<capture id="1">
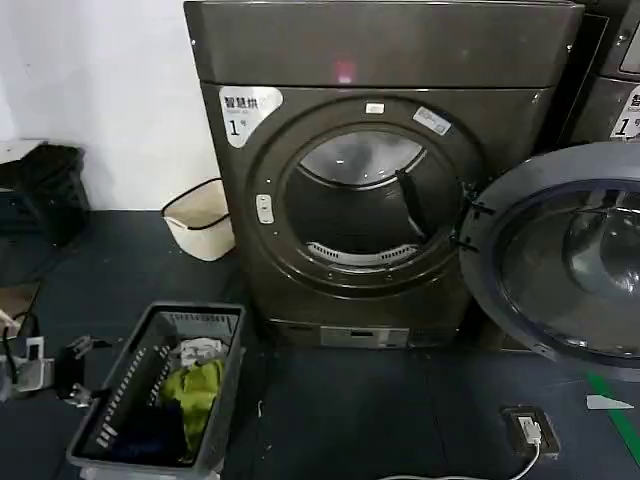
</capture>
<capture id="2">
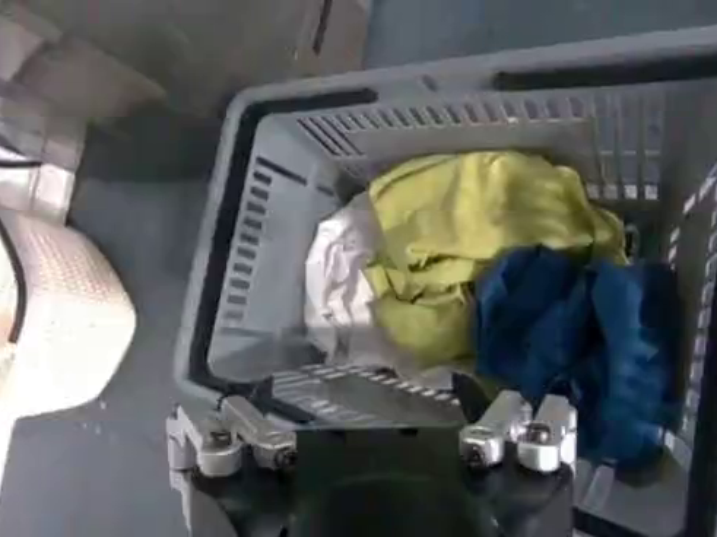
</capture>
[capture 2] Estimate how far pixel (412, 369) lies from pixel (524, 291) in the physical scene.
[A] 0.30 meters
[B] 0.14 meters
[B] 0.14 meters
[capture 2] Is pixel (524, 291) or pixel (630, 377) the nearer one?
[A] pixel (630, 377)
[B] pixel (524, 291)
[A] pixel (630, 377)
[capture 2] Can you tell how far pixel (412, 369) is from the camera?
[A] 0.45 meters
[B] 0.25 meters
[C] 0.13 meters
[A] 0.45 meters
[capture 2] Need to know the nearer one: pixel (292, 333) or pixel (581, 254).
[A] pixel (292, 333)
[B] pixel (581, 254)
[B] pixel (581, 254)
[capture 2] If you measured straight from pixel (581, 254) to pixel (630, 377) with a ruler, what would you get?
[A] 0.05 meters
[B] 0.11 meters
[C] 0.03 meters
[B] 0.11 meters
